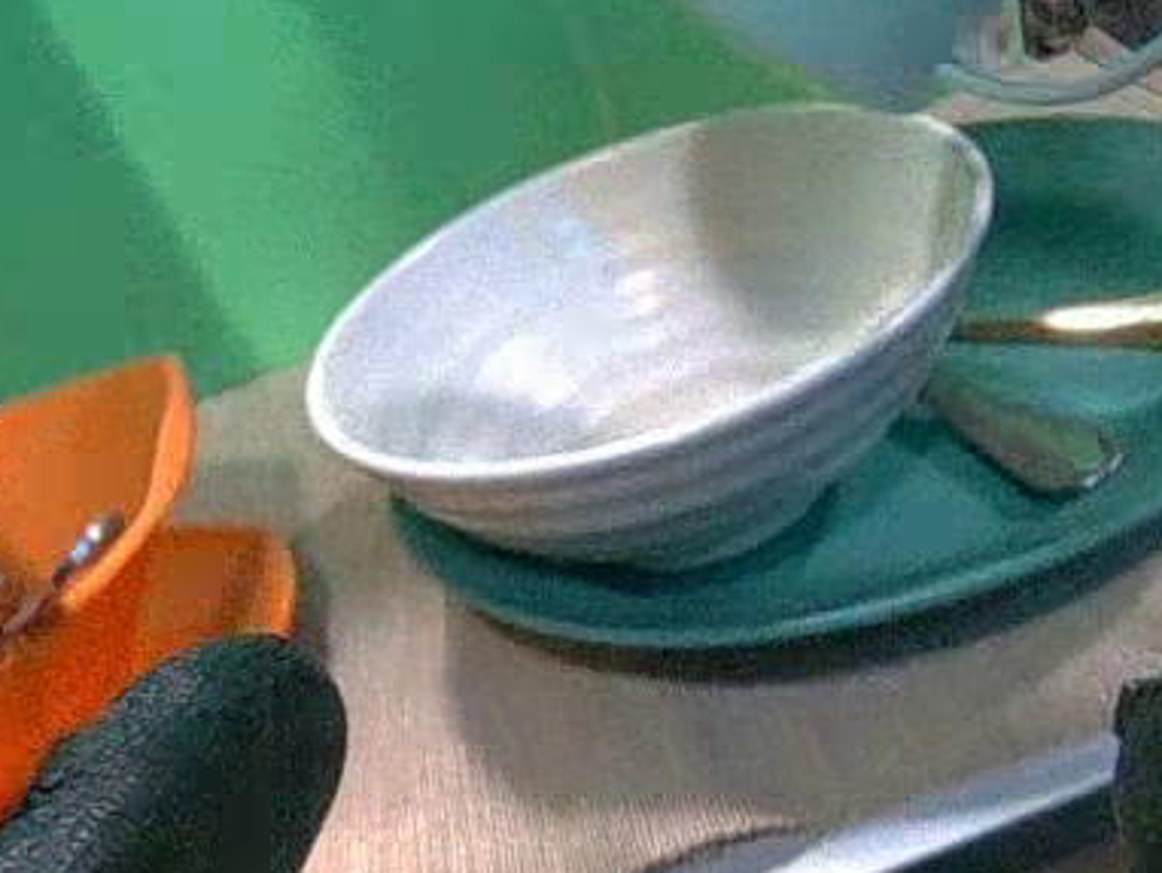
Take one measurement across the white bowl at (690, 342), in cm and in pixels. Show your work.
Actual size ≈ 12.3 cm
Edges: (370, 470), (986, 224)
Size in pixels = sqrt((986 - 370)^2 + (470 - 224)^2) = 663 px
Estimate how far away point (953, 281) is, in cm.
22.1
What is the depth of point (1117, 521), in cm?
20.7
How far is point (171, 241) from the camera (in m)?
0.44
